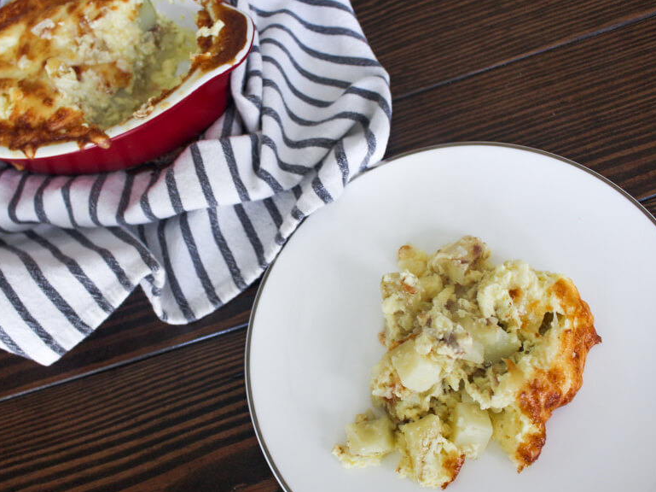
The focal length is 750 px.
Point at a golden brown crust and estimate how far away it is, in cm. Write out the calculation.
Position in the image: (560, 371)
Edges: (520, 469), (582, 300)
Apparent size = √((582 - 520)² + (469 - 300)²) = 180 px
Physical size ≈ 9.9 cm
Distance = focal length × physical size / apparent size = 750 × 9.9 / 180 = 41.2 cm
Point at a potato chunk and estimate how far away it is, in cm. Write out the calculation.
Position in the image: (428, 453)
Edges: (413, 421), (444, 487)
Apparent size = √((444 - 413)² + (487 - 421)²) = 73 px
Physical size ≈ 4.0 cm
Distance = focal length × physical size / apparent size = 750 × 4.0 / 73 = 41.1 cm
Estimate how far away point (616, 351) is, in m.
0.439
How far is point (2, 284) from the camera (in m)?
0.496
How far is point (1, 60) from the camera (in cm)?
52.4
